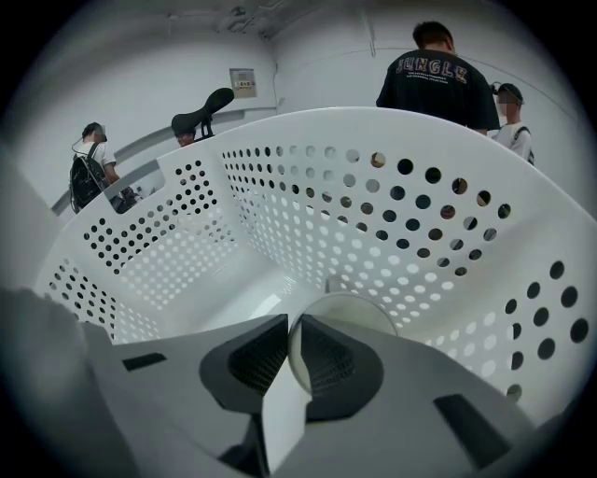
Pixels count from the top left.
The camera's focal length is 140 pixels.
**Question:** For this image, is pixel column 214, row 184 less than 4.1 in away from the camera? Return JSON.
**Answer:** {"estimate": false}

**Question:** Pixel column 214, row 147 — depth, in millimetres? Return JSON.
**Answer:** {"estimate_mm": 154}

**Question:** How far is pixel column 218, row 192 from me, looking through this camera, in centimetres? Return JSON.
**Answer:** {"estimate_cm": 19.8}

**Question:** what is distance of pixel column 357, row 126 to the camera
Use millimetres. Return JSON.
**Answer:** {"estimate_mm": 59}

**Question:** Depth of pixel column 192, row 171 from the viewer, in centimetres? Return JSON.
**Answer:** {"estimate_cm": 15.9}

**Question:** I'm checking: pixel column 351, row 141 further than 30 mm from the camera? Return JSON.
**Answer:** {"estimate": true}

